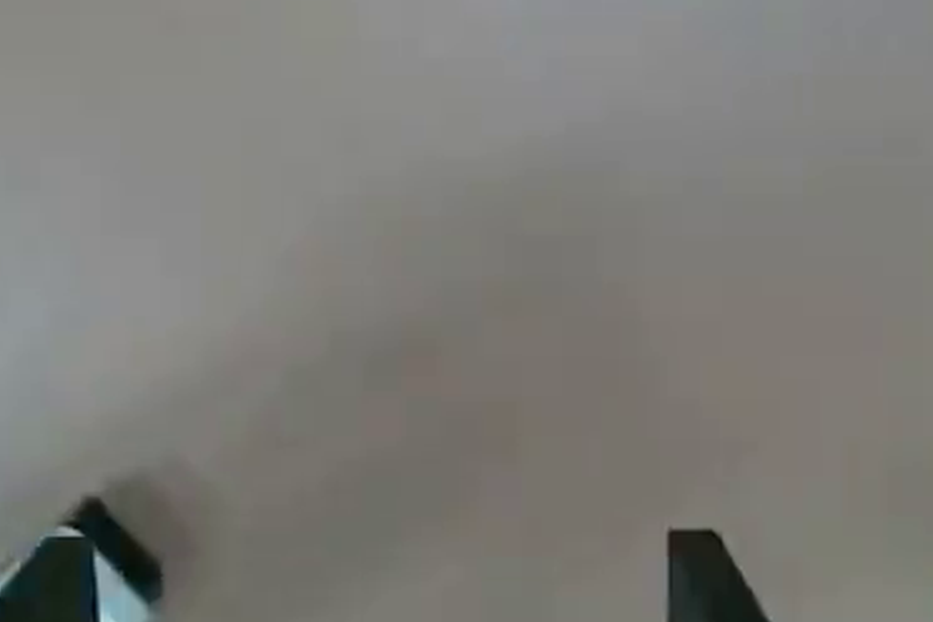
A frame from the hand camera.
How far does the camera sit from the control box located at <124, 595>? Use a full sentence.

In this image, the depth of the control box located at <124, 595> is roughly 0.536 m.

how much do we shift the wrist sideways to center the fingers on the control box located at <124, 595>
Use a full sentence.

To line the gripper up with the control box located at <124, 595>, it needs to move 0.171 m left.

Which one, up or down in the camera frame, makes the tool point straight at the control box located at <124, 595>? Use a full sentence.

To line up on the control box located at <124, 595>, the camera view shows the gripper should go down.

